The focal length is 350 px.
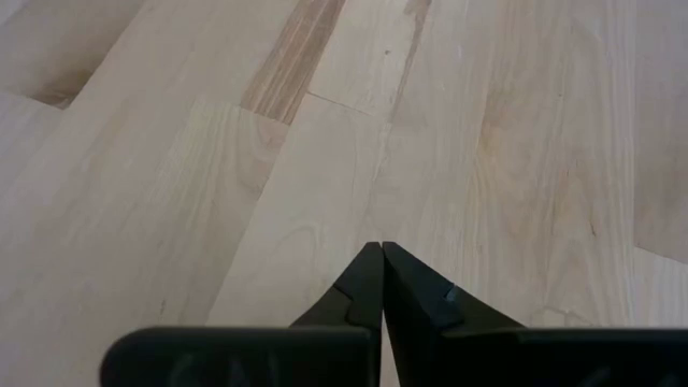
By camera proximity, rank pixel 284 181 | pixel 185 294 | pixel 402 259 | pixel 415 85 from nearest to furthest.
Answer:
pixel 402 259, pixel 185 294, pixel 284 181, pixel 415 85

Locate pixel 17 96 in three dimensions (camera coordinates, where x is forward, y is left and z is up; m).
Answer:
(0.147, 0.140, 0.042)

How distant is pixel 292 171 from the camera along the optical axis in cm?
15.7

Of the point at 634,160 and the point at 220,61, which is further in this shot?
the point at 634,160

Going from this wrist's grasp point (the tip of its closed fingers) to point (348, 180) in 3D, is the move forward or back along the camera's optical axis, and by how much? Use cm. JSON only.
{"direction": "forward", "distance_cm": 5.1}

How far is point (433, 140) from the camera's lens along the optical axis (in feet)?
0.573

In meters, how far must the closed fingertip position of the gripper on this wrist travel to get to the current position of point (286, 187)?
0.062

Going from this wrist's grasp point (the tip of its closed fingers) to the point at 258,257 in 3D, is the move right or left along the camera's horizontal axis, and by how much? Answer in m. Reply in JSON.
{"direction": "left", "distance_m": 0.046}

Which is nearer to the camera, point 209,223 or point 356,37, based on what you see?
point 209,223

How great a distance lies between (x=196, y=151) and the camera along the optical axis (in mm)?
152

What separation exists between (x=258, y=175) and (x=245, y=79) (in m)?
0.051

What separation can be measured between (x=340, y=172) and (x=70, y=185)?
0.111 meters

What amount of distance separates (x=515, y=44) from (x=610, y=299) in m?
0.148

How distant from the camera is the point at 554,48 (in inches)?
8.30

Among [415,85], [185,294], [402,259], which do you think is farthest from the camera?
[415,85]

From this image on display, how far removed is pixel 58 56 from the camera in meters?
0.156

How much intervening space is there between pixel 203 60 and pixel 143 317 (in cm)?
11.8

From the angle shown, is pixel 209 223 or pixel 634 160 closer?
pixel 209 223

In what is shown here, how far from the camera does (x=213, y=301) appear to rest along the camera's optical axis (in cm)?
13.4

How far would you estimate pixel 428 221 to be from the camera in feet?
0.523

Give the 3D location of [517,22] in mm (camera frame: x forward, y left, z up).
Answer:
(213, -107, 107)

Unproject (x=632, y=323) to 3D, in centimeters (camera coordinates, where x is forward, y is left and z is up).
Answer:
(15.9, -13.3, -6.0)

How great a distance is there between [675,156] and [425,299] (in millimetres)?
222

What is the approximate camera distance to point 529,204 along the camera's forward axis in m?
0.171

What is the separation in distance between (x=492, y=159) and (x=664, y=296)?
0.344 feet

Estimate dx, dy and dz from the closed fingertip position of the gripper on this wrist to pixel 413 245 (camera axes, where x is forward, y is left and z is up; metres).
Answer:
(0.045, -0.020, -0.004)

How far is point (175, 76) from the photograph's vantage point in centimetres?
16.2
